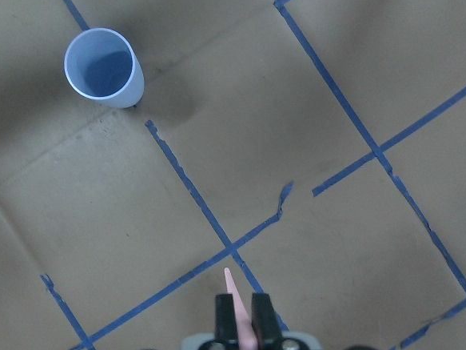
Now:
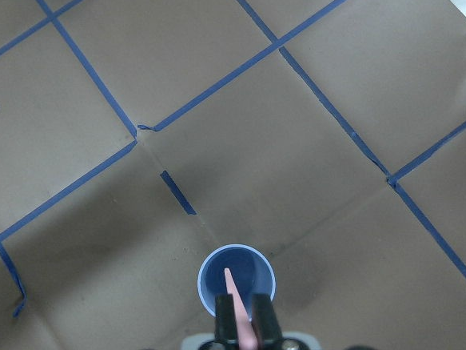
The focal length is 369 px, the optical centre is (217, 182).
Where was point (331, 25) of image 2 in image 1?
out of view
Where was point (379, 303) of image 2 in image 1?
[254, 118]
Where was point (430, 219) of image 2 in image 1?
[311, 43]
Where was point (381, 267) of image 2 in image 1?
[260, 86]
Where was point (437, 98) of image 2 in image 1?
out of view
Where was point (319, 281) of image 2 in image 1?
[202, 97]
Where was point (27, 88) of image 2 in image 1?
out of view
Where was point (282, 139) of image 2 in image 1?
out of view
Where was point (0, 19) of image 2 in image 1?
out of view
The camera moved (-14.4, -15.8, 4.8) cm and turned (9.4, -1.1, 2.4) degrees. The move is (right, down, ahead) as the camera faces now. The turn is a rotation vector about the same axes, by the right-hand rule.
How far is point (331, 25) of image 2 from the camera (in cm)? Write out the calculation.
Match in image 1: out of view, so can't triangulate
Estimated depth ≈ 52.6 cm
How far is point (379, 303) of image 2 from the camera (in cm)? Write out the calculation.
Match in image 1: (254, 118)
Lens distortion: small
Corrected for the turn = (254, 118) rotated by (-9.4, 1.1, -2.4) degrees = (259, 177)
Parallax in y = 177 - 303 = -126 px
Pixels from centre = 177 - 182 = -5 px
Depth = (focal length × move down - pixels from centre × move ahead) / parallax = (369 × (-15.8) - (-5) × 4.8) / (-126) = (-5830.2 - (-24)) / (-126) = -5806.2 / (-126) = 46.1 cm
